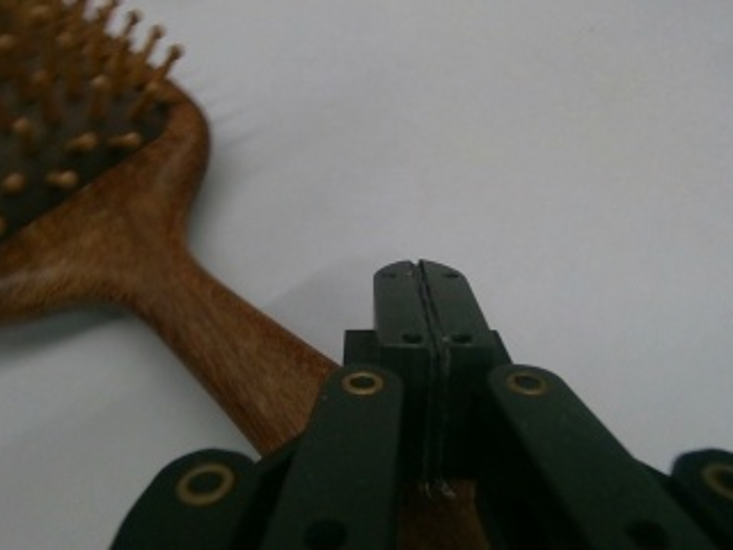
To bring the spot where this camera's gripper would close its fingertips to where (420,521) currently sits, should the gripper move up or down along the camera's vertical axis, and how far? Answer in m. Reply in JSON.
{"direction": "down", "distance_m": 0.032}

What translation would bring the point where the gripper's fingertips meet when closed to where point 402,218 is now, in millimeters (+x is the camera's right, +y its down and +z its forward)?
(1, -23, 25)

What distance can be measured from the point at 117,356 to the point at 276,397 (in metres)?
0.048

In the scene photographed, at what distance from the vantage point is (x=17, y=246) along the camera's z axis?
90 mm

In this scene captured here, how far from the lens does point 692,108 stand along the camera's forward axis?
0.179m

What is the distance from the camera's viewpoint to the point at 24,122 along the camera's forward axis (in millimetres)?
93

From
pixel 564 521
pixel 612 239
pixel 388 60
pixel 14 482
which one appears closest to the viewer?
pixel 564 521

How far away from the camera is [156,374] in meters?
0.110

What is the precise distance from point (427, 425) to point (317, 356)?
0.023 metres

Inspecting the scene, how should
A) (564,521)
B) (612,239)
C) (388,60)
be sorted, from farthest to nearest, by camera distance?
(388,60)
(612,239)
(564,521)

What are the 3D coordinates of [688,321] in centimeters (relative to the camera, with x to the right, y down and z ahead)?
(8.7, 1.3, 13.4)

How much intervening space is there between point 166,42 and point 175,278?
0.107m

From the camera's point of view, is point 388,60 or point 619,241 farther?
point 388,60

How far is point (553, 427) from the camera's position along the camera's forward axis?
61 millimetres

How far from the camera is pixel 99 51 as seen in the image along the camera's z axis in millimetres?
109

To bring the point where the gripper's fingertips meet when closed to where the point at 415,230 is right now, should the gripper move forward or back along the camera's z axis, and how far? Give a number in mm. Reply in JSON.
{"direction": "forward", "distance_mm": 24}

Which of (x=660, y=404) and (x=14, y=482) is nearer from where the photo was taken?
(x=14, y=482)

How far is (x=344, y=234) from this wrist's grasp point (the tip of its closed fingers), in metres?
0.031

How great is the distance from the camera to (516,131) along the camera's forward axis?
161 mm

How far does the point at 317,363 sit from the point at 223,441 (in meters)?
0.022

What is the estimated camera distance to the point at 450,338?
0.077 meters

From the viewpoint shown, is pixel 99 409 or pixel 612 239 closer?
pixel 99 409

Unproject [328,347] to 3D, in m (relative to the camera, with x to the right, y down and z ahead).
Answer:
(-0.009, 0.017, 0.118)

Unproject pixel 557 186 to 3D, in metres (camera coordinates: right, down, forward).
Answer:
(0.058, -0.027, 0.152)

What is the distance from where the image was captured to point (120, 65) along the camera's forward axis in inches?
4.23

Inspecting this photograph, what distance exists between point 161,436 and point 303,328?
3.8cm
